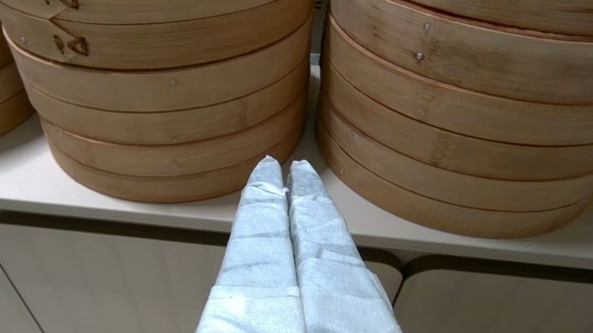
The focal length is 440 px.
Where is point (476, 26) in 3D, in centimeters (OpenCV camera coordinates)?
(10.6, -8.3, 28.4)

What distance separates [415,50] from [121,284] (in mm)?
369

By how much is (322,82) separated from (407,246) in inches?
6.49

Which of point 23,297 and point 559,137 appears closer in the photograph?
point 559,137

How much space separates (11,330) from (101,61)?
47.6 centimetres

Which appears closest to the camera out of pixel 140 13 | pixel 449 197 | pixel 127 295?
pixel 140 13

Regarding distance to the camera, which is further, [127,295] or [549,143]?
[127,295]

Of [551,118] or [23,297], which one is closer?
[551,118]

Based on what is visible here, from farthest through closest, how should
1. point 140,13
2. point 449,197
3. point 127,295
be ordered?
point 127,295, point 449,197, point 140,13

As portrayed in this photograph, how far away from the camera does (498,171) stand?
34.0 cm

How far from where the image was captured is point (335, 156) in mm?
421

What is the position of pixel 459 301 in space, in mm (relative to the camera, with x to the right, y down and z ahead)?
(153, 129, 434)

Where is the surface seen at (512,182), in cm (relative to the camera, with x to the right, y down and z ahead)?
(15.7, 1.3, 34.6)

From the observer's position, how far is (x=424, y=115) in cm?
33.1

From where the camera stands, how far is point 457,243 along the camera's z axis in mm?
382

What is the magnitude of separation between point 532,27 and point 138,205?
320mm

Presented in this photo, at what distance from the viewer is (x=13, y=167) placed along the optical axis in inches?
16.21

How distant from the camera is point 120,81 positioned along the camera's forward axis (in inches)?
12.11

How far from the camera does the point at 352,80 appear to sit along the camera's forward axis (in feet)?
1.196

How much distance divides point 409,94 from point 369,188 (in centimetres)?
10.2

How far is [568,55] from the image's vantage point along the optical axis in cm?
28.0

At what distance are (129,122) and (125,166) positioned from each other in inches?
1.91

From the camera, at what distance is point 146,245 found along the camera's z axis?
0.411m
